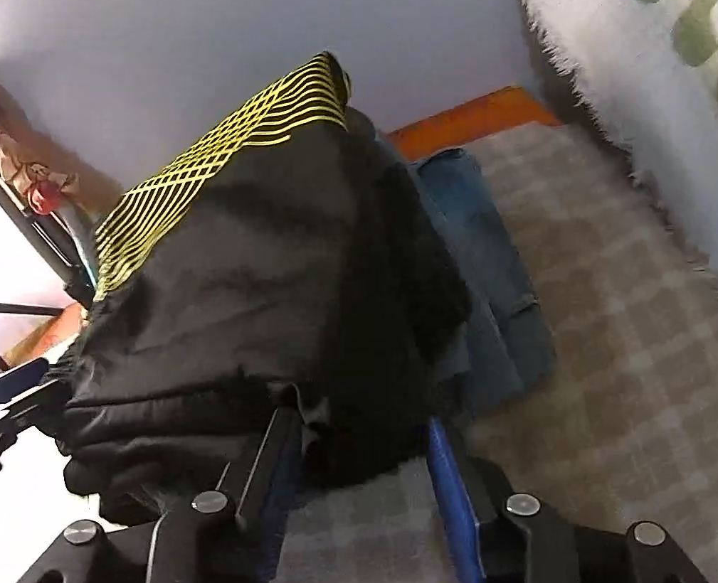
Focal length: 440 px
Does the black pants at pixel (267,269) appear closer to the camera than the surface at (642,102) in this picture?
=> Yep
